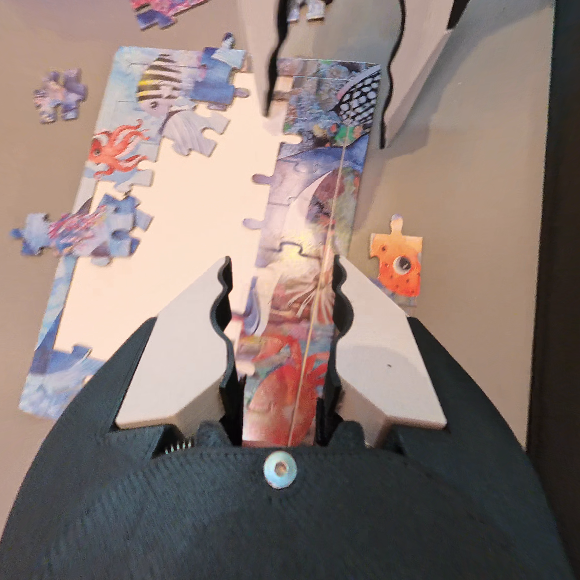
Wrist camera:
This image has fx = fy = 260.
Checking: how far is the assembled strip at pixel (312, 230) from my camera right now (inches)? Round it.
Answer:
7 in
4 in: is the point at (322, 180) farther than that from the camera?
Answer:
yes
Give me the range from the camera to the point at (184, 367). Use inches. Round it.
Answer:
3 in
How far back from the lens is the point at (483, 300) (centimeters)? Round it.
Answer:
17 cm
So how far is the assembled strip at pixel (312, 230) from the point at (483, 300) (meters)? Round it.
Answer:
0.12 m
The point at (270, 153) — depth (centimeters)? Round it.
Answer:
19 cm
